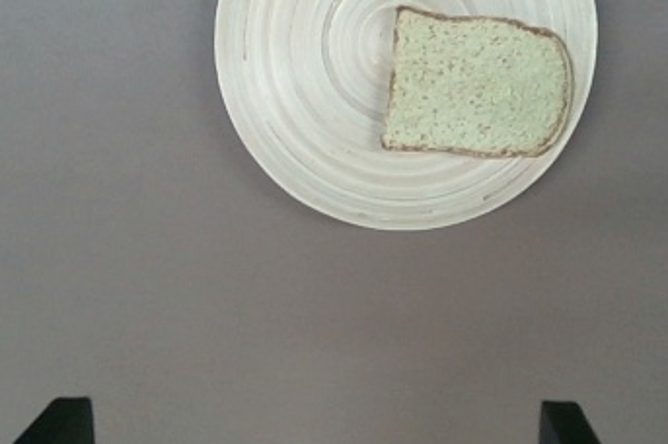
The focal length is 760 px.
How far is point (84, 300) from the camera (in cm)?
69.3
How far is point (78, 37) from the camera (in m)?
0.650
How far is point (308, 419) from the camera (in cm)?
70.4
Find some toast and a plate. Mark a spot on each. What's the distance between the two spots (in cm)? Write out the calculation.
Toast: pixel (478, 84), depth ≈ 60.2 cm
Plate: pixel (312, 55), depth ≈ 63.3 cm
Offset in the image plane ≈ 13.7 cm
Depth offset = 63.3 - 60.2 = 3.1 cm
Straight-line distance = sqrt(offset in the image plane^2 + depth offset^2) = sqrt(13.7^2 + 3.1^2) = 14.0 cm
